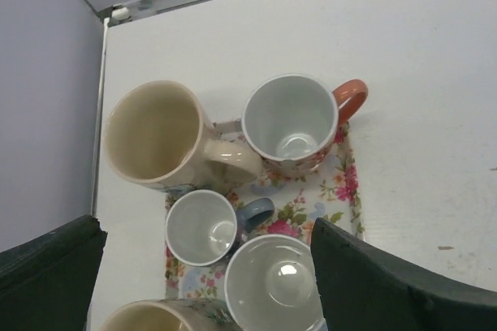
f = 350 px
<question>If the salmon-pink cup handle were moved to the opposite side of the gripper, would it then be to the left of the gripper from the camera's view? Answer in JSON.</question>
<answer>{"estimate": "yes"}</answer>
<question>Judged from the camera's view, is the sentence 'the salmon-pink cup handle is not on the gripper's right' false or true? Answer in JSON.</question>
<answer>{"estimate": "false"}</answer>
